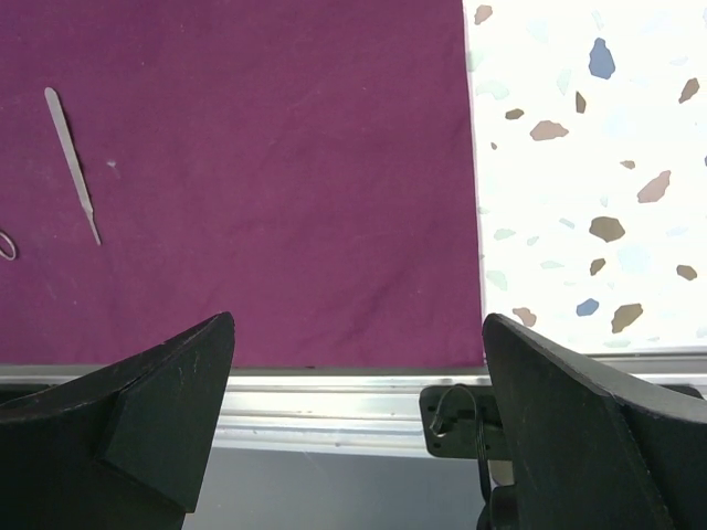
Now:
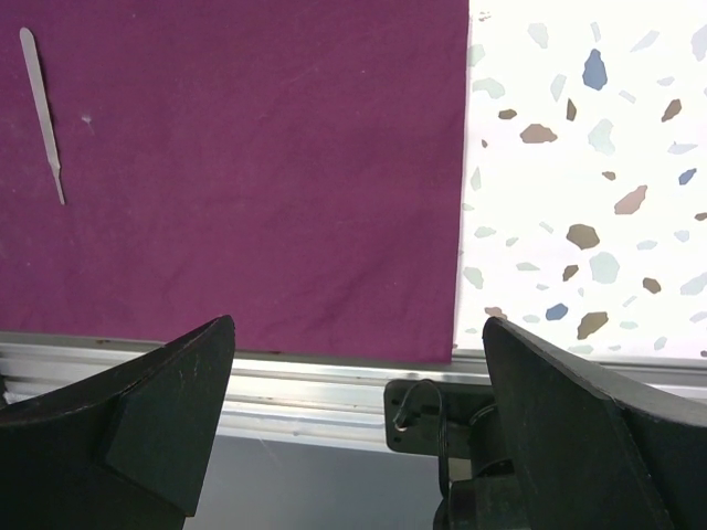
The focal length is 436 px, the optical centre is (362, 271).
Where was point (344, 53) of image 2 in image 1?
[344, 73]
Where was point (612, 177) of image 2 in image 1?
[631, 165]
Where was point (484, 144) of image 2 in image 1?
[493, 146]
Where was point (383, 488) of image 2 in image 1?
[429, 493]
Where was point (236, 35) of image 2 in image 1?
[240, 69]
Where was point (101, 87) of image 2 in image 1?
[121, 133]
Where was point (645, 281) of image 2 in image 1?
[679, 268]
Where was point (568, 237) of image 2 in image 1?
[591, 231]
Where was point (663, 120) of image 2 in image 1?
[680, 102]
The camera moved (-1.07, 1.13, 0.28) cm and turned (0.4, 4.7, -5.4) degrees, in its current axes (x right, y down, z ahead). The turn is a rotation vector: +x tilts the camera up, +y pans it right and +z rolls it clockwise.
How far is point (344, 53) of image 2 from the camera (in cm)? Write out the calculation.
Same point in image 1: (344, 73)
Lens distortion: small
Without the rotation = (344, 73) rotated by (-0.4, -4.7, 5.4) degrees = (327, 73)
Parallax in y = 73 - 53 = 20 px
Pixels from centre = 73 - 271 = -198 px
Depth = (focal length × move down - pixels from centre × move ahead) / parallax = (436 × 1.13 - (-198) × 0.28) / 20 = (492.68 - (-55.44)) / 20 = 548.12 / 20 = 27.4 cm
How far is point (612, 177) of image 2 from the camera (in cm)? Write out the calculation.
Same point in image 1: (631, 165)
Lens distortion: small
Without the rotation = (631, 165) rotated by (-0.4, -4.7, 5.4) degrees = (592, 196)
Parallax in x = 592 - 612 = -20 px
Pixels from centre = 592 - 362 = 230 px
Depth = (focal length × move right - pixels from centre × move ahead) / parallax = (436 × (-1.07) - 230 × 0.28) / (-20) = (-466.52 - 64.4) / (-20) = -530.92 / (-20) = 26.5 cm
